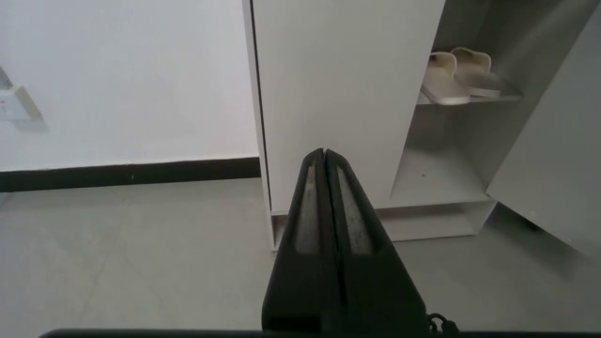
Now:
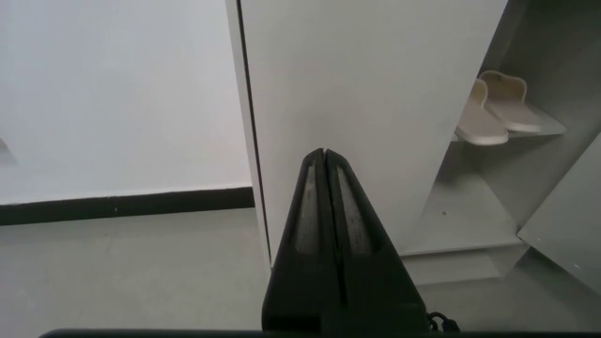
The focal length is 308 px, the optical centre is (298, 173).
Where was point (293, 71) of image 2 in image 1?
[291, 34]
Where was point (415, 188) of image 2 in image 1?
[392, 140]
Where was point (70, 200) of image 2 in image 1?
[93, 167]
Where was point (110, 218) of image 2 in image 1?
[127, 185]
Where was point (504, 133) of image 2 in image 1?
[466, 96]
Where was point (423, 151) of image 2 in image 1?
[397, 106]
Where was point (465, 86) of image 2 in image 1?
[426, 49]
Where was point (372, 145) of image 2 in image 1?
[355, 99]
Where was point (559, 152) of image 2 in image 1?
[516, 116]
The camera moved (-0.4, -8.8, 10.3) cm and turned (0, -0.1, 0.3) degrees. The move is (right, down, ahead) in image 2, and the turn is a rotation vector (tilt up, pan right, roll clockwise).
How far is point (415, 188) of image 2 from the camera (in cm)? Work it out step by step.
Match in image 1: (392, 140)
Lens distortion: small
Without the rotation = (392, 140) rotated by (0, 0.1, -0.3) degrees = (392, 139)
Disparity in y = 139 − 188 = -49 px
Pixels from centre = 139 − 173 = -34 px
Depth = (focal length × move down − pixels from centre × move ahead) / disparity = (308 × (-8.8) − (-34) × 10.3) / (-49) = (-2710.4 − (-350.2)) / (-49) = -2360.2 / (-49) = 48.2 cm
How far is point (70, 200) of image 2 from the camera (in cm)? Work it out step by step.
Match in image 1: (93, 167)
Lens distortion: small
Without the rotation = (93, 167) rotated by (0, 0.1, -0.3) degrees = (94, 168)
Disparity in y = 168 − 200 = -32 px
Pixels from centre = 168 − 173 = -5 px
Depth = (focal length × move down − pixels from centre × move ahead) / disparity = (308 × (-8.8) − (-5) × 10.3) / (-32) = (-2710.4 − (-51.5)) / (-32) = -2658.9 / (-32) = 83.1 cm
